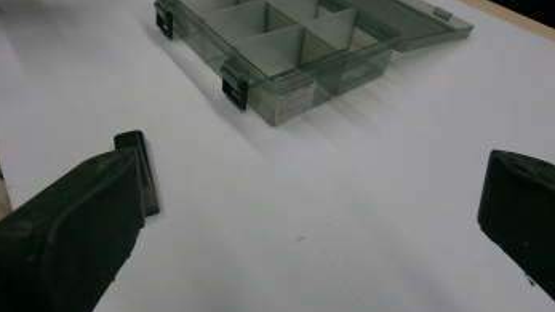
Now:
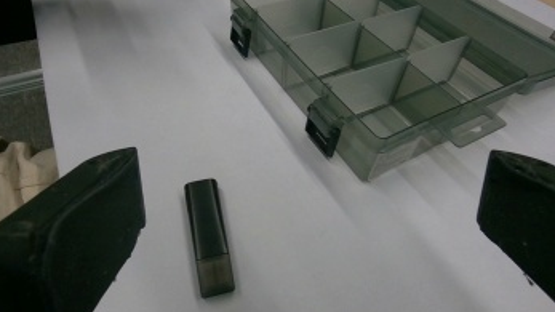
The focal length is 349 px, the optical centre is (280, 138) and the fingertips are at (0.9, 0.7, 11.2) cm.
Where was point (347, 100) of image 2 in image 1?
[254, 60]
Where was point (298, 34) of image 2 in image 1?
[211, 11]
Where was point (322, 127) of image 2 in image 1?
[232, 83]
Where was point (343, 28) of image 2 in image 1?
[251, 5]
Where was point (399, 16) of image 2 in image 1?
out of view
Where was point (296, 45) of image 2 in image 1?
[208, 19]
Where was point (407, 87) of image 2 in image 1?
[310, 52]
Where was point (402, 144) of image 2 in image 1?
[298, 89]
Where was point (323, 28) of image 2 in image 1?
[234, 5]
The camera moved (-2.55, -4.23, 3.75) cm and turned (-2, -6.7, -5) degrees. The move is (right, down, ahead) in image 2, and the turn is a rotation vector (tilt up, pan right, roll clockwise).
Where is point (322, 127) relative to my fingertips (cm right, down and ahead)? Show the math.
Match in image 1: (232, 83)
Lens distortion: small
With the camera's turn undone = (232, 83) rotated by (2, 6.7, 5) degrees = (278, 69)
Shift in y = 69 - 127 = -58 px
Pixels from centre = 69 - 138 = -69 px
Depth = (focal length · move down - pixels from centre · move ahead) / shift = (349 · (-4.23) - (-69) · 3.75) / (-58) = (-1476.27 - (-258.75)) / (-58) = -1217.52 / (-58) = 21.0 cm
Right of the camera = (x - centre x) · depth / focal length = (322 - 280) · 21.0 / 349 = 2.5 cm
Down from the camera = (y - centre y) · depth / focal length = (127 - 138) · 21.0 / 349 = -0.7 cm
Offset = (right, down, depth) - fingertips = (2.5, -0.7, 21.0) - (0.9, 0.7, 11.2) = (1.6, -1.4, 9.8) cm
Between the fingers? no
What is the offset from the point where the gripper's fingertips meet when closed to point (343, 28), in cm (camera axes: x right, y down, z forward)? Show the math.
Match in image 1: (251, 5)
Lens distortion: small
With the camera's turn undone = (251, 5) rotated by (2, 6.7, 5) degrees = (304, -9)
Shift in x = 304 - 343 = -39 px
Pixels from centre = 304 - 280 = 24 px
Depth = (focal length · move right - pixels from centre · move ahead) / shift = (349 · (-2.55) - 24 · 3.75) / (-39) = (-889.95 - 90) / (-39) = -979.95 / (-39) = 25.1 cm
Right of the camera = (x - centre x) · depth / focal length = (343 - 280) · 25.1 / 349 = 4.5 cm
Down from the camera = (y - centre y) · depth / focal length = (28 - 138) · 25.1 / 349 = -7.9 cm
Offset = (right, down, depth) - fingertips = (4.5, -7.9, 25.1) - (0.9, 0.7, 11.2) = (3.6, -8.6, 13.9) cm
Between the fingers? no
